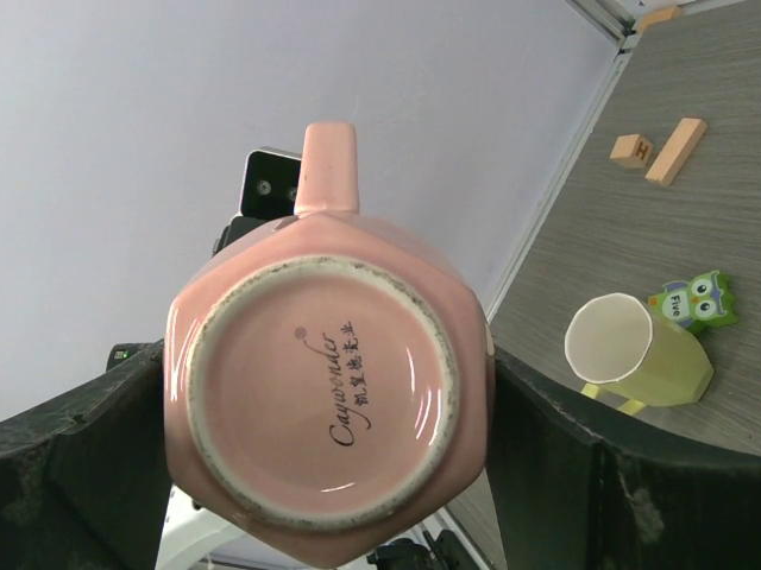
(1) Okay, the pink mug at (328,367) versus the pale yellow cup at (636,356): which one's closer to the camera?
Solution: The pink mug
(2) Does a 3cm opening suffice to grasp the pale yellow cup at (636,356) across its width?
Solution: No
(3) From where this photo was taken, how far away is the owl coaster at (693,302)?
Solution: 48.1cm
